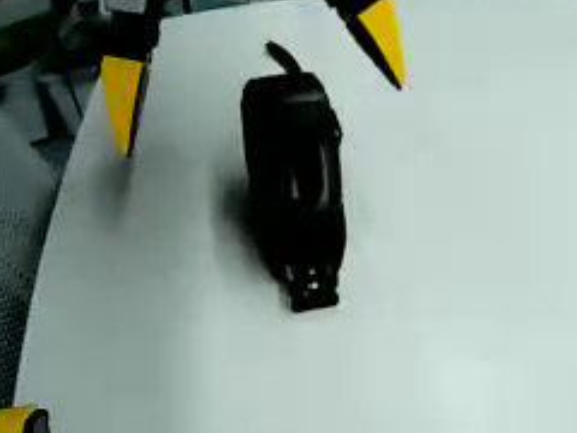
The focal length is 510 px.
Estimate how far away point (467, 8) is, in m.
0.535
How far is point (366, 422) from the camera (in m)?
0.197
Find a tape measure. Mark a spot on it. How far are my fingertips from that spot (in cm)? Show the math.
Where the fingertips would meet: pixel (355, 396), depth ~ 12.5 cm
Tape measure: pixel (292, 181), depth ~ 23.6 cm
Forward = object depth - fingertip depth = 23.6 - 12.5 = 11.1 cm
Right of the fingertips ~ -2.7 cm
Down from the fingertips ~ -5.4 cm
Total distance = sqrt(forward**2 + right**2 + down**2) = sqrt(11.1**2 + (-2.7)**2 + (-5.4)**2) = 12.6 cm
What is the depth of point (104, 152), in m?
0.346
